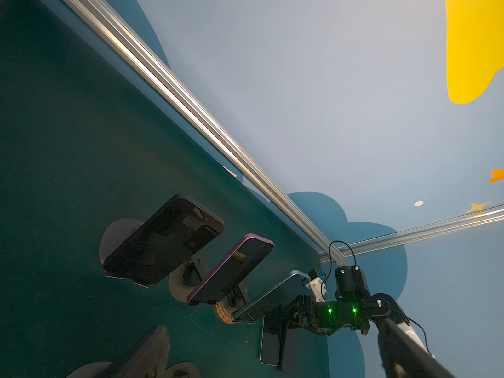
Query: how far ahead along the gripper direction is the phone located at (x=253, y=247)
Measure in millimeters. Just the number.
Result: 191
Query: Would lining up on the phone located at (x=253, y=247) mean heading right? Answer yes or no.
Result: No.
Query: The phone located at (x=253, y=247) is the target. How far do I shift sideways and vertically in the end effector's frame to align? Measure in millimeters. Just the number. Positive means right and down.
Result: (-25, 96)
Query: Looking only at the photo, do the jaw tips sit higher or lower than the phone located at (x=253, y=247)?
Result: Lower.
